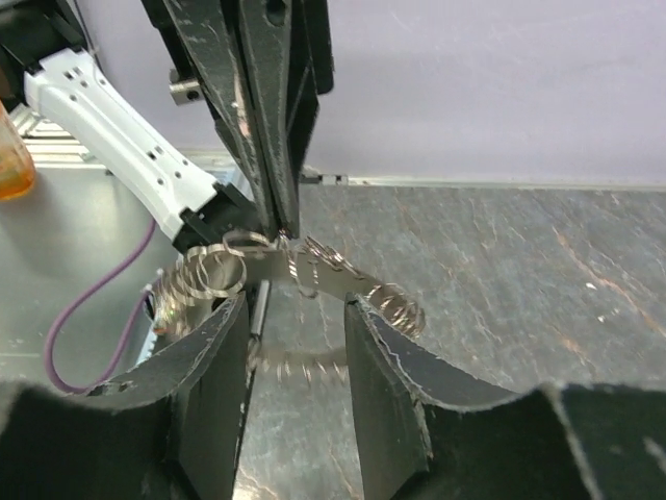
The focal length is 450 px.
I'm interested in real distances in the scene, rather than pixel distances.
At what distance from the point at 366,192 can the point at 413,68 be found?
184mm

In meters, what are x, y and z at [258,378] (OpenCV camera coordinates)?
(-0.078, 0.134, 0.465)

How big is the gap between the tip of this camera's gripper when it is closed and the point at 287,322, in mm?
366

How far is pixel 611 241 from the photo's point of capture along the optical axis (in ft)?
1.975

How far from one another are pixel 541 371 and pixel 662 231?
0.973 feet

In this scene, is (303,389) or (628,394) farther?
(303,389)

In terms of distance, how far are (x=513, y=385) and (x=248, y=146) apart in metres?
0.405

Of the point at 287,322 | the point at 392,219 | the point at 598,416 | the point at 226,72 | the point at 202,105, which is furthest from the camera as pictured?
the point at 202,105

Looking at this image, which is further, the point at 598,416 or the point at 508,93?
the point at 508,93

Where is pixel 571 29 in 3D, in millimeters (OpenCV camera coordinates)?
(305, -282, 596)

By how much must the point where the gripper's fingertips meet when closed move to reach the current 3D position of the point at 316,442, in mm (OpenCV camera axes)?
(-3, 163, 271)

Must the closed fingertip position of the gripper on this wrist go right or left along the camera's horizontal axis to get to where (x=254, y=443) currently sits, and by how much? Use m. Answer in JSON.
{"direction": "left", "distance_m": 0.062}

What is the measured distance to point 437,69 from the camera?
64.1cm

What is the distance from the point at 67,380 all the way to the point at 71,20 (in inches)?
14.33

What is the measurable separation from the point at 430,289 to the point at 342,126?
0.308 meters

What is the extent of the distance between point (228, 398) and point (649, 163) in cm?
82.9

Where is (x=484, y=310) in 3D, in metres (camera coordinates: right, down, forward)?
(0.171, 0.069, 0.525)

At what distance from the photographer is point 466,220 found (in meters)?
0.631

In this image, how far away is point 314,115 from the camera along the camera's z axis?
0.687 feet

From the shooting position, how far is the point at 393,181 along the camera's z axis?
698 mm

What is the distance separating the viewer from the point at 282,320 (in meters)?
0.509

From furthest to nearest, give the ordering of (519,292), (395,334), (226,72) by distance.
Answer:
(519,292), (226,72), (395,334)

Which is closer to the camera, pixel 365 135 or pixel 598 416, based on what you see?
pixel 598 416

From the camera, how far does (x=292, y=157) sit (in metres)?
0.199

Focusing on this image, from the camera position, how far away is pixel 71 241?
0.601 meters

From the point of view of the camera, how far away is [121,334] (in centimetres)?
49.4

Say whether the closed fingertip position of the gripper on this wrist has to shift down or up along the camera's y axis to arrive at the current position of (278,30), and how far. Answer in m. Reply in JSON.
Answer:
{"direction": "up", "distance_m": 0.093}
